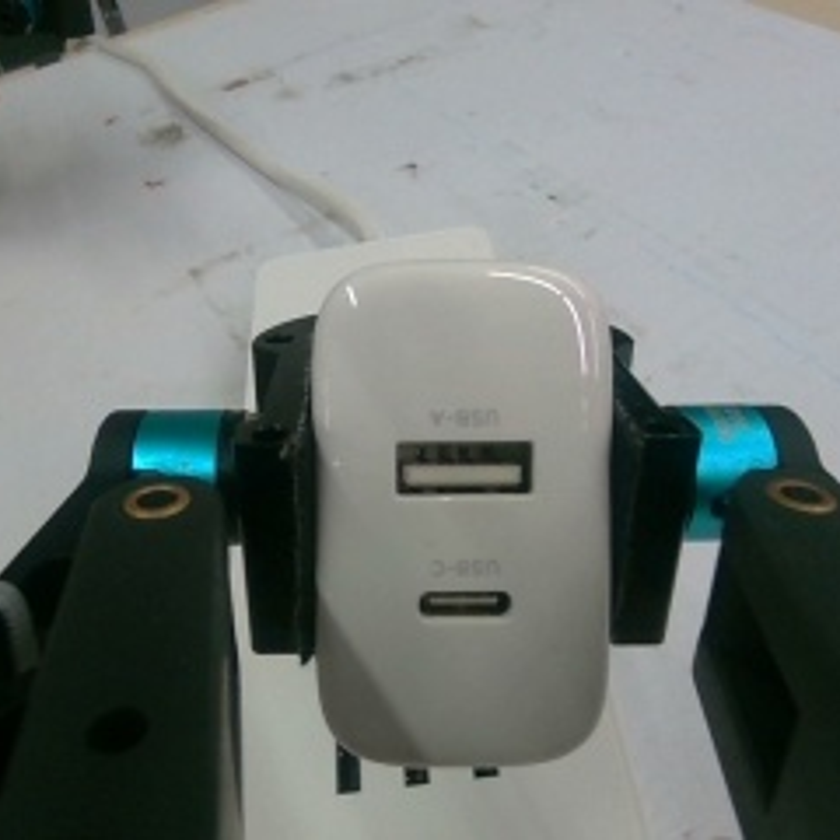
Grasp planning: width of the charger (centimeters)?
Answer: roughly 3cm
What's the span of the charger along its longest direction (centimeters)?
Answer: About 6cm, I think.
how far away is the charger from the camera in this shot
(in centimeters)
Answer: Approximately 8cm.
